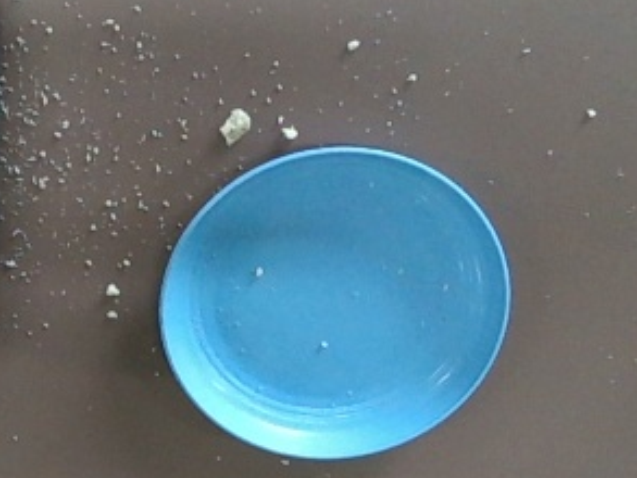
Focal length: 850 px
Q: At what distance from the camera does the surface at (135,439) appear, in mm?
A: Roughly 528 mm.
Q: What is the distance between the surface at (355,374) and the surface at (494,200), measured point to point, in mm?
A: Approximately 131 mm.
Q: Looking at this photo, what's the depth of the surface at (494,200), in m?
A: 0.499 m from the camera.
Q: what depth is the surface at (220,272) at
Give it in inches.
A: I'd say 19.1 in.
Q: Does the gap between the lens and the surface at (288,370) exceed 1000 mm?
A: No
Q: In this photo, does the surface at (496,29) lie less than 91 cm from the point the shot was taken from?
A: Yes
